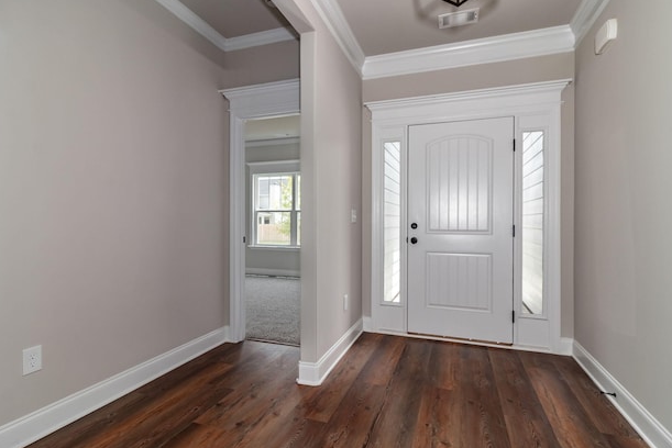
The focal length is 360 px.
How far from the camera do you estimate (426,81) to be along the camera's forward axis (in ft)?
11.0

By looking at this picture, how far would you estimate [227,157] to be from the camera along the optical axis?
3238 mm

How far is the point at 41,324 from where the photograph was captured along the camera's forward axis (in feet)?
5.85

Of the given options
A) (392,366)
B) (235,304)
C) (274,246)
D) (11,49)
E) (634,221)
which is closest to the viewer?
(11,49)

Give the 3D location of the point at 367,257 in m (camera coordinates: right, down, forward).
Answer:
(0.31, 0.33, 3.54)

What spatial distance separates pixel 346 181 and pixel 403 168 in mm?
656

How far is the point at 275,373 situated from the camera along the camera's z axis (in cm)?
254

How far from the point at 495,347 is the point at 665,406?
4.82ft

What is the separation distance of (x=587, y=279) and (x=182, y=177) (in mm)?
3123

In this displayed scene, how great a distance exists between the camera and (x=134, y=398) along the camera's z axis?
217 cm

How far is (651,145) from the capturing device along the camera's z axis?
1.82 m

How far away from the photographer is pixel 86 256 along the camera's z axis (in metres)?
2.01

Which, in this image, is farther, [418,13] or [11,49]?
[418,13]

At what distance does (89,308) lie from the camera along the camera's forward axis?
203 cm

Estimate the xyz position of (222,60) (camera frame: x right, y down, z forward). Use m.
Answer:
(-1.02, -1.47, 3.23)

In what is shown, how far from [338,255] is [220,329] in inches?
50.8

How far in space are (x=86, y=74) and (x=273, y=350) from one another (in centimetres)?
232

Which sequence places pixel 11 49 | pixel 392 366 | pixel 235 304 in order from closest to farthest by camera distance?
pixel 11 49 → pixel 392 366 → pixel 235 304

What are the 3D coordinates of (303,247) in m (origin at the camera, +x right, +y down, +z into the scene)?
(-0.23, 0.16, 2.45)

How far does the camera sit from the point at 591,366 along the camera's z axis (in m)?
2.55

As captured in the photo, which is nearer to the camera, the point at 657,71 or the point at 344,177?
the point at 657,71

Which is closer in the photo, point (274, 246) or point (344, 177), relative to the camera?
point (344, 177)

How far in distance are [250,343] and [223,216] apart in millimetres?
1159
